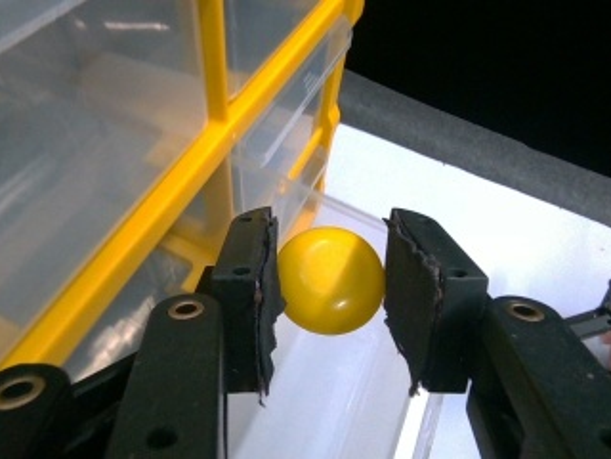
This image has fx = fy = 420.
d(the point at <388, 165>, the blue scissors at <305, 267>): can't see any blue scissors
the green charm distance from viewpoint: not in view
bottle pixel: no bottle visible
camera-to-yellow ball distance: 0.088 m
